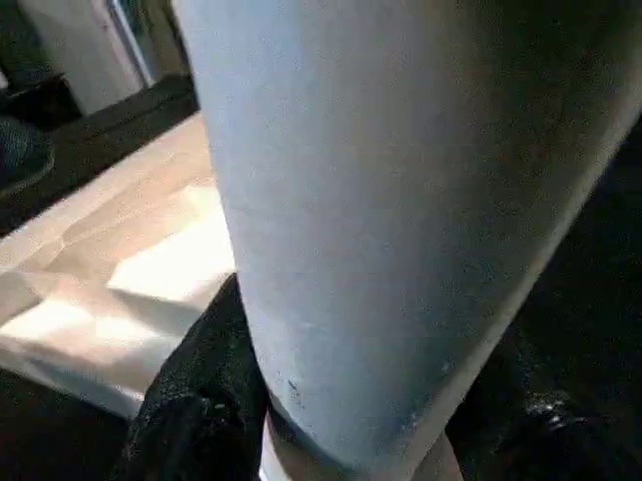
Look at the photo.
Prompt: Estimate depth: point column 330, row 153.
Response: around 4.3 cm

Prompt: Estimate depth: point column 479, row 450.
Response: around 7.7 cm

Prompt: Estimate depth: point column 413, row 44.
Response: around 3.5 cm

Prompt: Estimate depth: the leg located at column 401, row 200.
Response: around 4.4 cm

Prompt: Estimate depth: point column 360, row 464.
Response: around 8.3 cm

Prompt: Estimate depth: point column 248, row 358.
Response: around 8.0 cm

